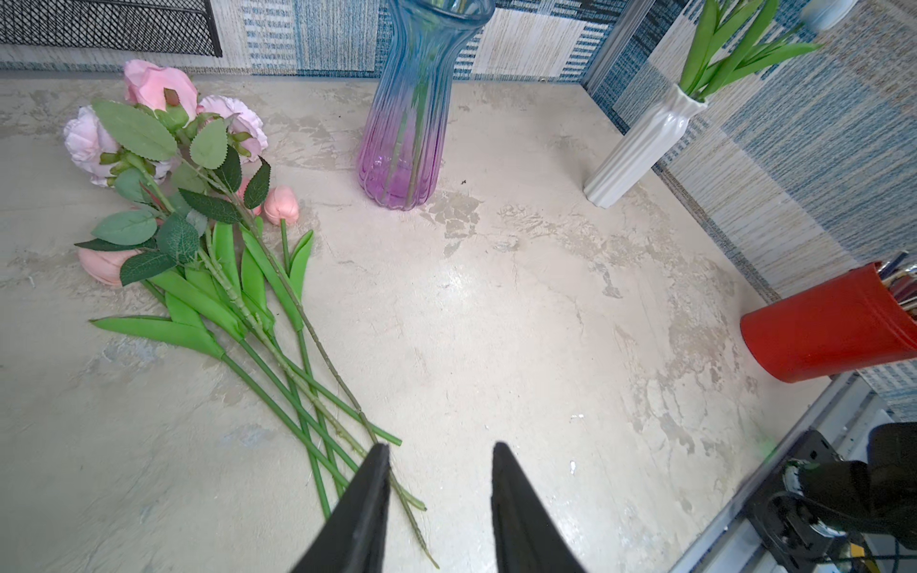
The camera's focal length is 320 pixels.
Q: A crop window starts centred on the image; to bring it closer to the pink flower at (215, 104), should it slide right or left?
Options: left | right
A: left
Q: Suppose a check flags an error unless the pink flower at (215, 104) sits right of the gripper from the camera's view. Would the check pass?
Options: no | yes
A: no
